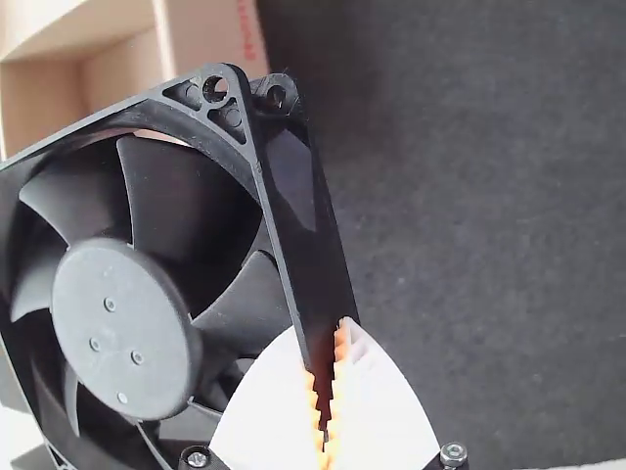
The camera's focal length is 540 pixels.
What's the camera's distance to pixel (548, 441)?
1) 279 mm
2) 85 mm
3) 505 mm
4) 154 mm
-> 1) 279 mm
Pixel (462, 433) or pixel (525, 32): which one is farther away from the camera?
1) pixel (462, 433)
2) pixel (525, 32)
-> 1) pixel (462, 433)
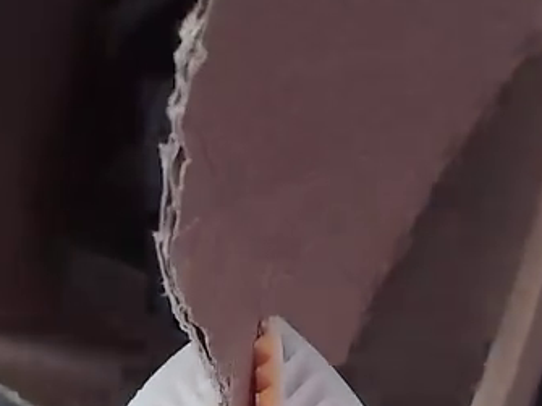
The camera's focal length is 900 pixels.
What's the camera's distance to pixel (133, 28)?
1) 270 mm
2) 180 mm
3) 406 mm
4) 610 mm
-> 1) 270 mm
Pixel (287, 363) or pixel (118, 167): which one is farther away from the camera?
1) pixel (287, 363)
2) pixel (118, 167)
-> 2) pixel (118, 167)
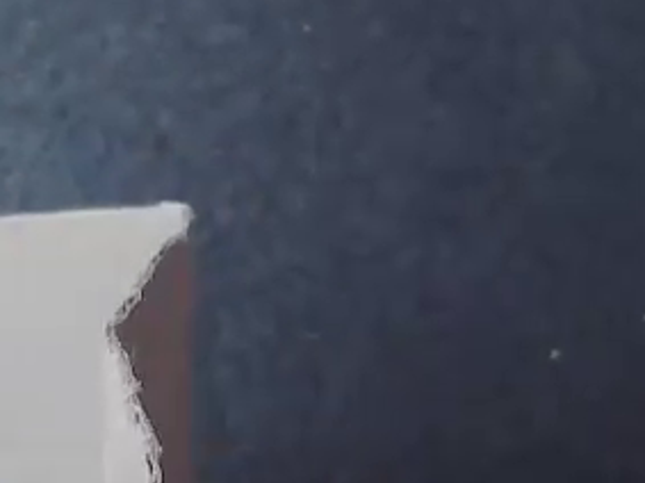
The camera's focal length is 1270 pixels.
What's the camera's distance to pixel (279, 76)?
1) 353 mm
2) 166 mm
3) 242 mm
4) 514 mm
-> 1) 353 mm
